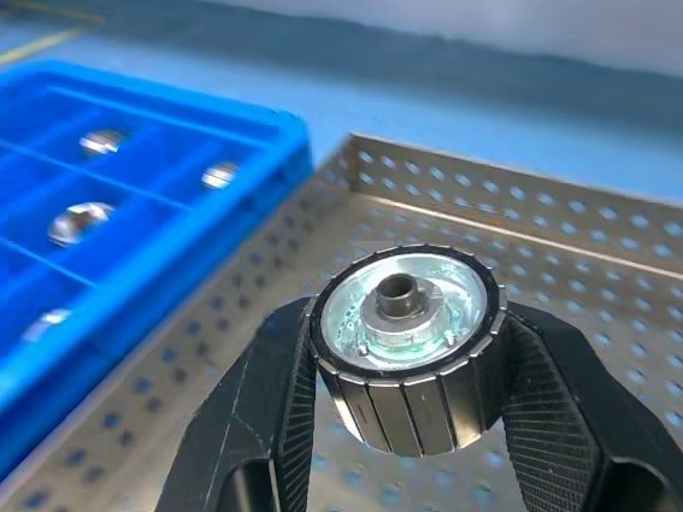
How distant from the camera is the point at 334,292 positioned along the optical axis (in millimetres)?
96

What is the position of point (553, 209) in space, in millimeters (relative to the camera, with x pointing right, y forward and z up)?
(125, 277, 28)

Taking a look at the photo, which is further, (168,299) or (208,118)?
(208,118)

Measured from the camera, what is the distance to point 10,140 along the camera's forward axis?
1.171 ft

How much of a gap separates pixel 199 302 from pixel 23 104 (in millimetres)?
261

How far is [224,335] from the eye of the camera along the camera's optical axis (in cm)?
25.2

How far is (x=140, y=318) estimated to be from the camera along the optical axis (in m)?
0.226

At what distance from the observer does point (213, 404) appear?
0.218 ft

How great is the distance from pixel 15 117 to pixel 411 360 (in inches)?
15.92

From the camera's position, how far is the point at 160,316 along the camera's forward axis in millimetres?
235

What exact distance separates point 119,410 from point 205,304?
2.35 inches

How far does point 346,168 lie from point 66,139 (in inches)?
8.24

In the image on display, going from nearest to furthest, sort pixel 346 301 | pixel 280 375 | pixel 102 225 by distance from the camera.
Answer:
pixel 280 375 → pixel 346 301 → pixel 102 225

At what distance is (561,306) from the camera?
257mm

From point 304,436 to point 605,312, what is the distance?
23.1cm

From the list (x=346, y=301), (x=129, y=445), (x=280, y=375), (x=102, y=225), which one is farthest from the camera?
(x=102, y=225)

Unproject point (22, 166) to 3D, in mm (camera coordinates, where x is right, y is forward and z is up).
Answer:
(-221, 329, 62)

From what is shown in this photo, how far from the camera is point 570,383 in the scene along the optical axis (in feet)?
0.210

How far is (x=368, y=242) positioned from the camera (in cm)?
30.0

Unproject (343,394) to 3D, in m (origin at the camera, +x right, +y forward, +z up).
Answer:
(0.000, 0.081, -0.024)

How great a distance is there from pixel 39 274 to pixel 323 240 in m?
0.157

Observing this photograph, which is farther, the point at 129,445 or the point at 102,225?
the point at 102,225

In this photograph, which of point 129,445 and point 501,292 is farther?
point 129,445
